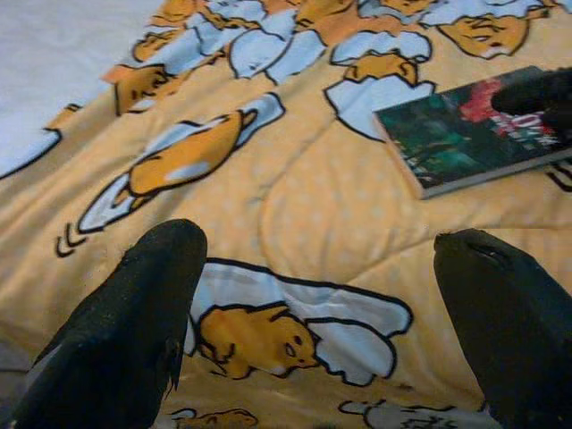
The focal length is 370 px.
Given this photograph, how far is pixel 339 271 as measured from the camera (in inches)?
13.37

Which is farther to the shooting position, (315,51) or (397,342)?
(315,51)

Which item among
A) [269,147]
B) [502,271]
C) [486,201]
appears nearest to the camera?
[502,271]

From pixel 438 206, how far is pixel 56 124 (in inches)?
19.32

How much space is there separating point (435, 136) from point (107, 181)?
1.204 ft

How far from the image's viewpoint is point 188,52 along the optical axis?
1.933 feet

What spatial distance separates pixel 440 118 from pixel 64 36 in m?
0.857

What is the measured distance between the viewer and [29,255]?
394 millimetres

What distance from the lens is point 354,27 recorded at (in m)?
0.576

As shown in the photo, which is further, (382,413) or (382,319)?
(382,413)

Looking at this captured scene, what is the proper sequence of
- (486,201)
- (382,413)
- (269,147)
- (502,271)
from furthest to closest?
1. (382,413)
2. (269,147)
3. (486,201)
4. (502,271)

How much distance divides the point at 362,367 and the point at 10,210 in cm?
43.1

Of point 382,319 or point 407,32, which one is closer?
point 382,319

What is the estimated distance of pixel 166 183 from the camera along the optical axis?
39.2 centimetres

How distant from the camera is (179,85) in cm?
53.1

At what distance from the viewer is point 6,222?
41.5 cm

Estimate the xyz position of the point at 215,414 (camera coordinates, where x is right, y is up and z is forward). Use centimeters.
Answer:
(-10.4, -27.5, 51.1)

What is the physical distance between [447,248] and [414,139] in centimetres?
31.6

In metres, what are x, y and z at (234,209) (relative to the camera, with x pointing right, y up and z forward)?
(-0.056, 0.008, 0.373)

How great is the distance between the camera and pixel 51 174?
0.437 meters

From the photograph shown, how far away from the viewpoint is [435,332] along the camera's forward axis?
1.089ft

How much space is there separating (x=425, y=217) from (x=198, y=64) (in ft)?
1.393

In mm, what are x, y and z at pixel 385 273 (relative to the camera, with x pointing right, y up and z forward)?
(87, -51, 331)
